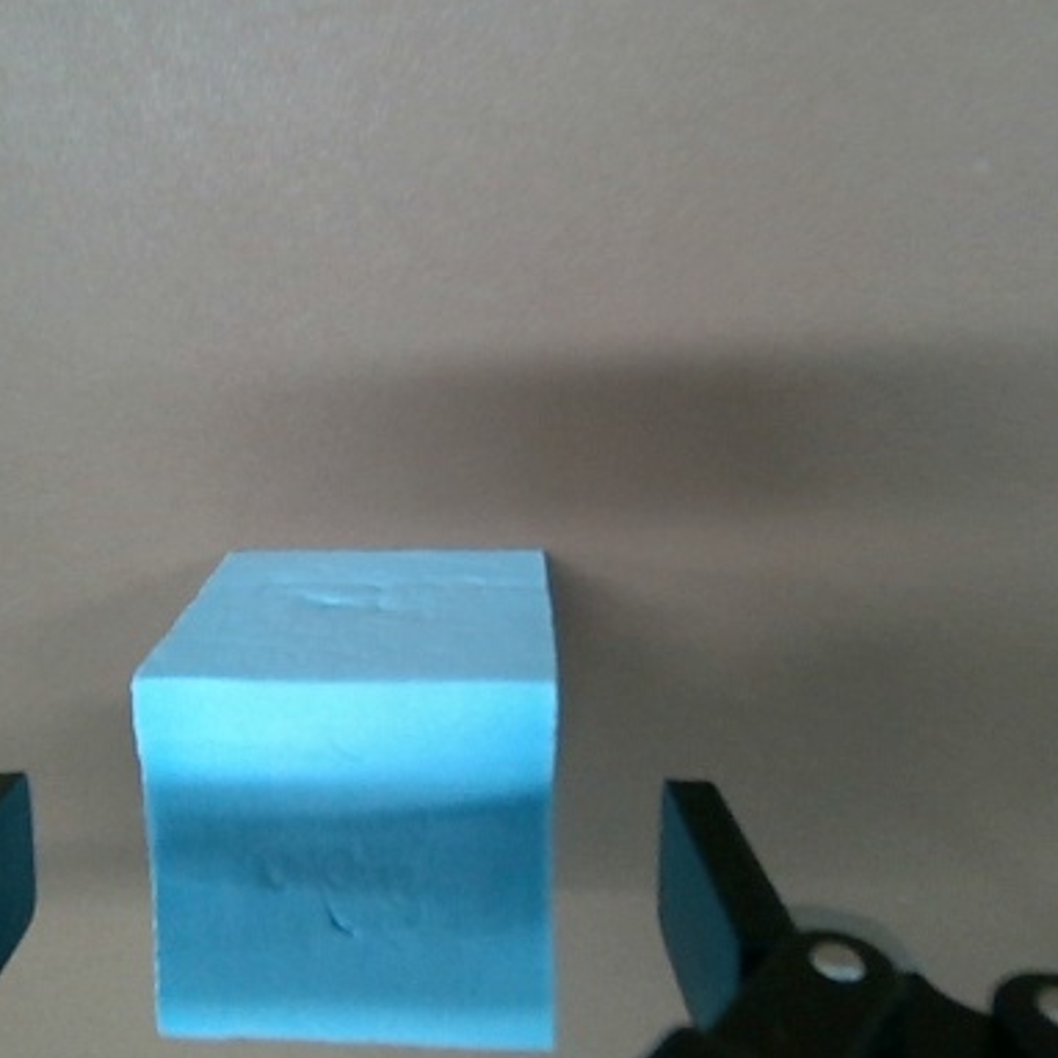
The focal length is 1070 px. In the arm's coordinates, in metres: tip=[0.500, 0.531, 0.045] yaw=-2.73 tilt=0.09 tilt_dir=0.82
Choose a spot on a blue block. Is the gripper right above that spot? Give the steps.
Blue block: pixel (357, 854)
Spot straight below the gripper: (356, 802)
Offset right in the image ≈ 0.001 m
Offset up in the image ≈ -0.002 m
Image right, in the arm's axes = (cos(yaw), sin(yaw)) = (cos(-2.73), sin(-2.73)) = (-0.916, -0.400)
Image up, in the arm's axes = (-sin(yaw), cos(yaw)) = (0.400, -0.916)
Move = offset right · image right + offset up · image up = 0.001 · (-0.916, -0.400) + (-0.002) · (0.400, -0.916) = (-0.002, 0.001) m
Target = tip + move = (0.500, 0.531) + (-0.002, 0.001) = (0.498, 0.532) m
Length of the move = √((-0.002)² + 0.001²) = 0.002 m
Lined up (within 0.02 m)? 0.002 < 0.02, so yes
